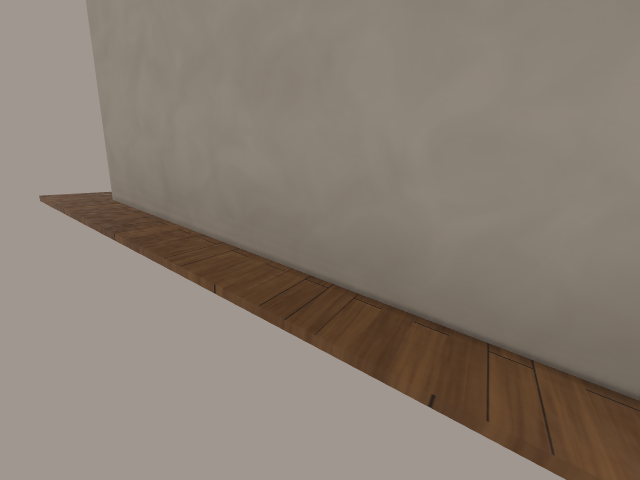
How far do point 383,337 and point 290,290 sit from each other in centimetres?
47.8

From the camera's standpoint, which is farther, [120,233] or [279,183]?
[120,233]

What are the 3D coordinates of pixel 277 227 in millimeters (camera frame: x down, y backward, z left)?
(-70, -1498, 239)

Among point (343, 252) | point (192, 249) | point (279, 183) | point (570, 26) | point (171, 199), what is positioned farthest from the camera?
point (171, 199)

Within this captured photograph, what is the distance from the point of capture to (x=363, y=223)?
3.995 ft

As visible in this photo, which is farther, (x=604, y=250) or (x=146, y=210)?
(x=146, y=210)

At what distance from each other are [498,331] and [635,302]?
0.38m

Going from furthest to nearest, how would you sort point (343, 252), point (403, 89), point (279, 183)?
point (279, 183)
point (343, 252)
point (403, 89)

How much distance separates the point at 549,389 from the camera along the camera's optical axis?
852 mm

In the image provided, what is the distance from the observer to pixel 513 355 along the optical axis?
992 millimetres

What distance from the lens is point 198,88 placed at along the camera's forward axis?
1594 millimetres

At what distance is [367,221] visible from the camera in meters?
1.21

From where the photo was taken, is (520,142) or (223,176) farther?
(223,176)

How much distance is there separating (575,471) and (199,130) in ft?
6.93

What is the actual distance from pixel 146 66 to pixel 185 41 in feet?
1.51

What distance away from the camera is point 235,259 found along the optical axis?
153.4 cm

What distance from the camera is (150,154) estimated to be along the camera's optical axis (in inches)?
79.28

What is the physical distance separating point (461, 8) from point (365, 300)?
114.0 cm

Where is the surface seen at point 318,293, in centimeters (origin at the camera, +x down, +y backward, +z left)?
(25.5, -127.0, 0.7)

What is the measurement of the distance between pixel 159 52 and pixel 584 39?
6.951 ft

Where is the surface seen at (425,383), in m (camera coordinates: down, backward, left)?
(0.442, -0.820, -0.325)

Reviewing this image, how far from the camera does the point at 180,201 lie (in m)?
1.94

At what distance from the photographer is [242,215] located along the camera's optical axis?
1627 millimetres
